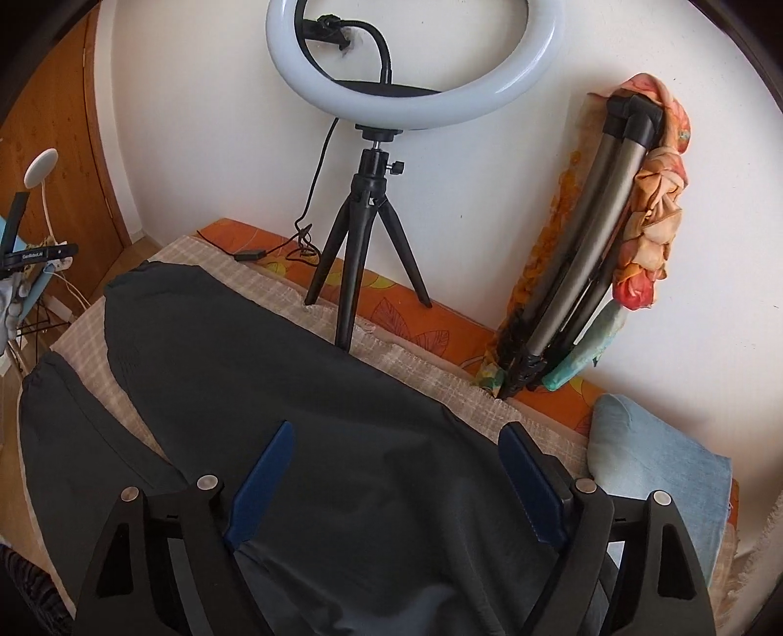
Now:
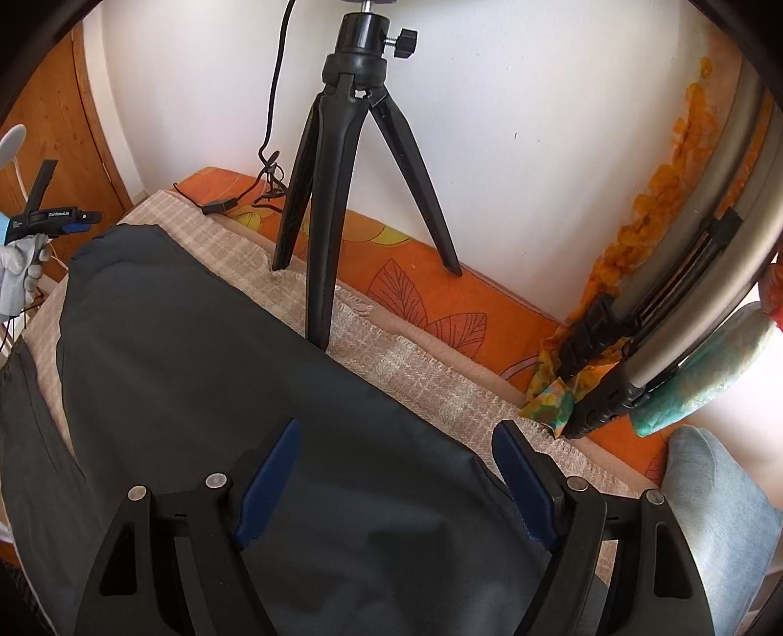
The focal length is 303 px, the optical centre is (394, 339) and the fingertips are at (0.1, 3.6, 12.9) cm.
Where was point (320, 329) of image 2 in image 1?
[345, 340]
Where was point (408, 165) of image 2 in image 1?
[397, 241]
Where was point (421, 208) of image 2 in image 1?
[405, 266]
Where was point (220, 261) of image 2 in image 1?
[262, 297]
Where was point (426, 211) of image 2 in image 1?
[408, 268]
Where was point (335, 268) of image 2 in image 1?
[356, 306]
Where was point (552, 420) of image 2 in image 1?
[490, 385]
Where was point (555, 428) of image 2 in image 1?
[493, 390]
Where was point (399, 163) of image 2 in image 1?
[392, 239]
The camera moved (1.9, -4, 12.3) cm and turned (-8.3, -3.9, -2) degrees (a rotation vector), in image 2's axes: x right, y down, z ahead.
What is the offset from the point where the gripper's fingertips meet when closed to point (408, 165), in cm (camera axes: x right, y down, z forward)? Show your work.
Same point in image 1: (397, 241)
Lens distortion: too large to triangulate
Depth by eye ≈ 16.0 cm
Right of the camera ≈ 0.8 cm
Down from the camera ≈ -10.4 cm
Offset = (right, down, depth) - fingertips = (0.8, -10.4, 16.0) - (0.1, 3.6, 12.9) = (0.7, -14.0, 3.1) cm
Between the fingers? no
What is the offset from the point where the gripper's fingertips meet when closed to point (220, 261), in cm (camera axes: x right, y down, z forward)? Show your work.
Same point in image 1: (262, 297)
Lens distortion: too large to triangulate
Depth by eye ≈ 24.5 cm
Right of the camera ≈ -16.5 cm
Down from the camera ≈ -7.4 cm
Offset = (right, down, depth) - fingertips = (-16.5, -7.4, 24.5) - (0.1, 3.6, 12.9) = (-16.6, -11.0, 11.6) cm
Between the fingers? no
